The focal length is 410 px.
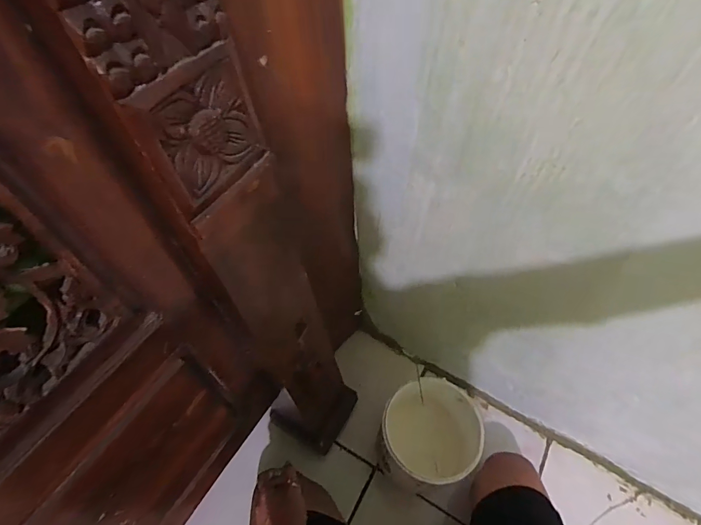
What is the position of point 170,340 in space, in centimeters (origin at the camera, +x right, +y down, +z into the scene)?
(-19.8, 8.6, 44.8)

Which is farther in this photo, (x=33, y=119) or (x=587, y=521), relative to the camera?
(x=587, y=521)

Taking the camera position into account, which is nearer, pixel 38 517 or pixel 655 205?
pixel 38 517

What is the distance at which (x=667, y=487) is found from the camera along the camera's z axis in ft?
2.679

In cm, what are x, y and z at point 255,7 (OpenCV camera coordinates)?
(-8.6, -23.2, 37.0)

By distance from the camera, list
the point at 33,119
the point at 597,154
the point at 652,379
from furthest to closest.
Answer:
the point at 652,379, the point at 597,154, the point at 33,119

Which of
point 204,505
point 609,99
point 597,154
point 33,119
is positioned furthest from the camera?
point 204,505

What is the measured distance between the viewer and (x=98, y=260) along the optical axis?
13.91 inches

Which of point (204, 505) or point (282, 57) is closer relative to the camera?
point (282, 57)

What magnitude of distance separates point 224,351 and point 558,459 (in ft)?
2.590

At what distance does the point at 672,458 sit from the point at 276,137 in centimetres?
89.6

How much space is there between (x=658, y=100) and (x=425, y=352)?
705 millimetres

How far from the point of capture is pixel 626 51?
35.2cm

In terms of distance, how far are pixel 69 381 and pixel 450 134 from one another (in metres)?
0.481

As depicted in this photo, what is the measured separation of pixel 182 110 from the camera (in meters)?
0.306

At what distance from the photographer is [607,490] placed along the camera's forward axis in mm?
868

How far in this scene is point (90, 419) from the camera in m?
0.396

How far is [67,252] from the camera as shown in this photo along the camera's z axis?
0.329 meters

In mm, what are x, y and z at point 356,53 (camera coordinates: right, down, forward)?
(7, -250, 487)

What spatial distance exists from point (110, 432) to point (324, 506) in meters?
0.393

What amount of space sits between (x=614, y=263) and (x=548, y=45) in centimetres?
28.5

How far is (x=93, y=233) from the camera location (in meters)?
0.342

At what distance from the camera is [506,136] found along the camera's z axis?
465 millimetres
